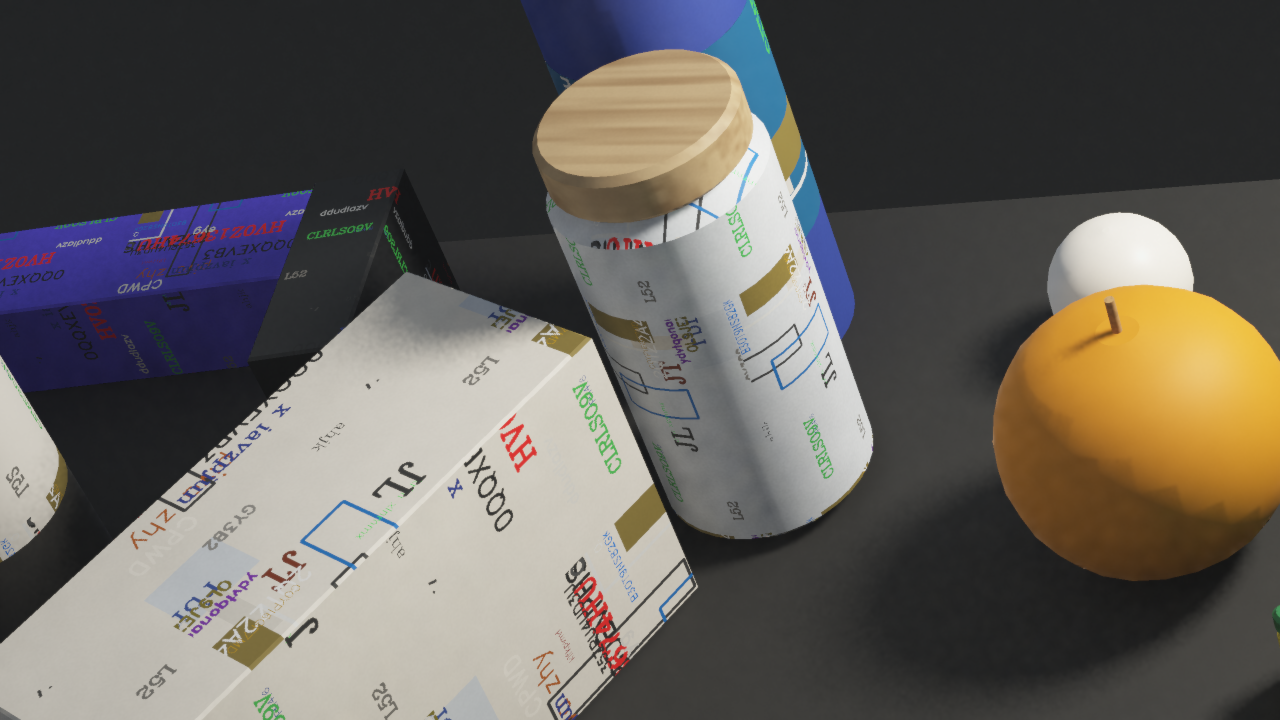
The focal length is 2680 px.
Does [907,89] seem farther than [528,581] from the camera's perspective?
Yes

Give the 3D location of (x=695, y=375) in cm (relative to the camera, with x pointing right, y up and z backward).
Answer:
(1.4, -0.4, -69.4)

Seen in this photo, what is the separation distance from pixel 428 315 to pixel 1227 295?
8.95 inches

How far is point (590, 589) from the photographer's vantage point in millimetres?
700

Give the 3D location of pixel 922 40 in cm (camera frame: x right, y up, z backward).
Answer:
(22.1, 25.0, -209.4)

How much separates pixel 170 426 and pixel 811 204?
0.23 m

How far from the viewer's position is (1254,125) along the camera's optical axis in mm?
1889

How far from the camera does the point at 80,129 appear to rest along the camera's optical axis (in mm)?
2399

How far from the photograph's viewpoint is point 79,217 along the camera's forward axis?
2.29m

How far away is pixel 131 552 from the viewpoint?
66.7 centimetres

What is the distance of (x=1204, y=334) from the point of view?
64.9 centimetres

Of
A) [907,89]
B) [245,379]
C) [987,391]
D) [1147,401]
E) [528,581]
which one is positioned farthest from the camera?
[907,89]

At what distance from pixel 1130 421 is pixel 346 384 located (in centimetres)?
20.0

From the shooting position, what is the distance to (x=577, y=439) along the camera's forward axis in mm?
681

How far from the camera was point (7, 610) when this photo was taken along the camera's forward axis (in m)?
0.78

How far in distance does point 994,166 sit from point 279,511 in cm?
134.3

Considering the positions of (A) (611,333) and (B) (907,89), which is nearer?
(A) (611,333)

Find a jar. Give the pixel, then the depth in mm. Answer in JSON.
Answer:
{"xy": [703, 292], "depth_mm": 677}
